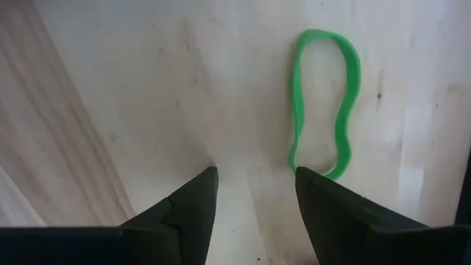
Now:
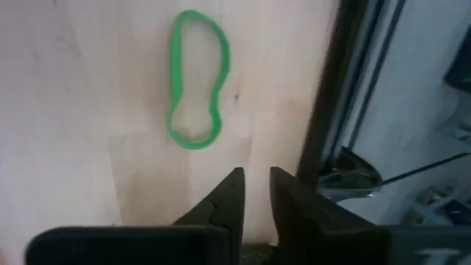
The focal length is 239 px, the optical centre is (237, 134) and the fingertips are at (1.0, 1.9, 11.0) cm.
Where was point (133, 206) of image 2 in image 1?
[276, 238]
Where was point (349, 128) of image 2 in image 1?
out of view
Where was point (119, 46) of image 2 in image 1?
[244, 81]
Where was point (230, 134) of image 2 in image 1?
[374, 141]
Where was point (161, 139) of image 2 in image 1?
[288, 172]
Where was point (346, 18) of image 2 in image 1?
out of view
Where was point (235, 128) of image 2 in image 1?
[381, 133]
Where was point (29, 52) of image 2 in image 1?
[172, 102]
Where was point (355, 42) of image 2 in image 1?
out of view
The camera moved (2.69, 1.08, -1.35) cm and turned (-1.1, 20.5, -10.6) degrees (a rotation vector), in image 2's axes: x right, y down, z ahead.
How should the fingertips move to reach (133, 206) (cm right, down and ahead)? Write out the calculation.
In image 1: (276, 238)
Lens distortion: small
Without the rotation = (276, 238) rotated by (1.1, -20.5, 10.6) degrees = (170, 232)
Disparity in x = 170 − 133 = 37 px
Pixels from centre = 170 − 237 = -67 px
Depth = (focal length × move right − pixels from centre × move ahead) ÷ disparity = (239 × 2.69 − (-67) × (-1.35)) ÷ 37 = (642.91 − 90.45) ÷ 37 = 552.46 ÷ 37 = 14.9 cm
Right of the camera = (x − centre x) × depth ÷ focal length = (133 − 237) × 14.9 ÷ 239 = -6.5 cm
Down from the camera = (y − centre y) × depth ÷ focal length = (206 − 134) × 14.9 ÷ 239 = 4.5 cm
Offset = (right, down, depth) − fingertips = (-6.5, 4.5, 14.9) − (1.0, 1.9, 11.0) = (-7.5, 2.6, 3.9) cm
Between the fingers? no
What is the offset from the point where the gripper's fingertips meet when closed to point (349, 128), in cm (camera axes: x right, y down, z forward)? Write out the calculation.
In image 1: out of view, so can't triangulate
Depth by eye ≈ 17.9 cm
Right of the camera = (x − centre x) × depth ÷ focal length = (349 − 237) × 17.9 ÷ 239 = 8.4 cm
Down from the camera = (y − centre y) × depth ÷ focal length = (128 − 134) × 17.9 ÷ 239 = -0.4 cm
Offset = (right, down, depth) − fingertips = (8.4, -0.4, 17.9) − (1.0, 1.9, 11.0) = (7.4, -2.3, 6.9) cm
Between the fingers? no
